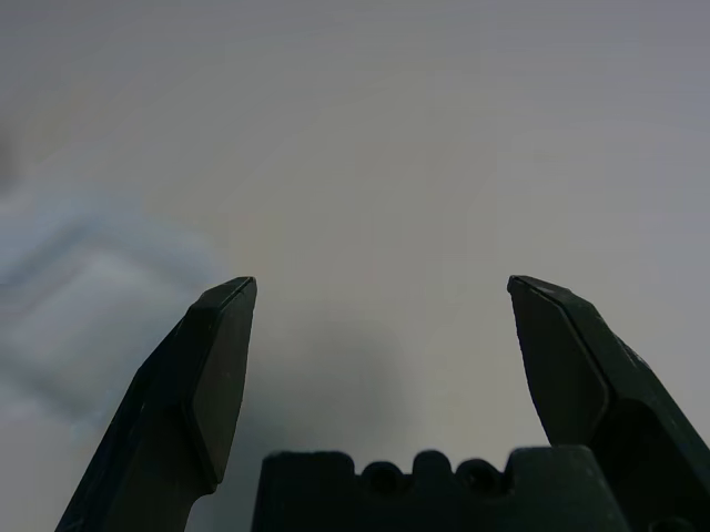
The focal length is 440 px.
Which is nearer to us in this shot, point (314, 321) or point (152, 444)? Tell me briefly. Looks like point (152, 444).
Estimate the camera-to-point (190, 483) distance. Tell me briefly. The camera is 3.3 in from point (190, 483).
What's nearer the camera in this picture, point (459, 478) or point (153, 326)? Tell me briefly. The nearer one is point (459, 478).
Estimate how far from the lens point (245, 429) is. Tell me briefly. The depth is 7.0 in.
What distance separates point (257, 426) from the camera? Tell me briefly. It's about 7.0 in away.
